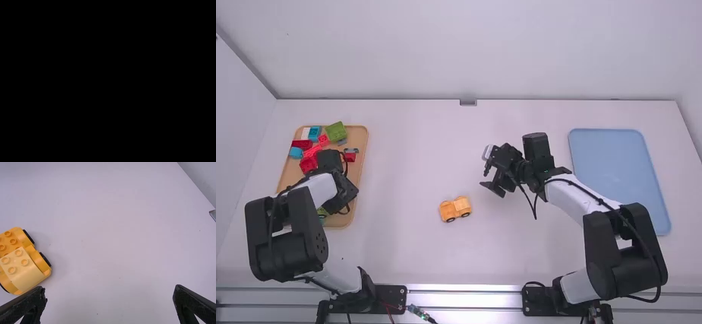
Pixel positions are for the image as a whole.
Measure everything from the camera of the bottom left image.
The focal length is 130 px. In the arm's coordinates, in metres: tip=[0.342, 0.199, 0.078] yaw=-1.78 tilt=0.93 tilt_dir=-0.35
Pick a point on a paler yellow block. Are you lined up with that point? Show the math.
Paler yellow block: at (25, 268)
Spot straight below the gripper: (96, 302)
Offset right in the picture ≈ -0.094 m
Offset up in the picture ≈ 0.036 m
Picture right, in the arm's axes = (cos(yaw), sin(yaw)) = (cos(-1.78), sin(-1.78)) = (-0.208, -0.978)
Picture up, in the arm's axes = (-sin(yaw), cos(yaw)) = (0.978, -0.208)
Move = offset right × picture right + offset up × picture up = -0.094 × (-0.208, -0.978) + 0.036 × (0.978, -0.208) = (0.055, 0.084) m
Goal = tip + move = (0.342, 0.199) + (0.055, 0.084) = (0.397, 0.283) m
Length of the move = √(0.055² + 0.084²) = 0.100 m
Lined up (within 0.02 m)? 0.100 ≥ 0.02, so no
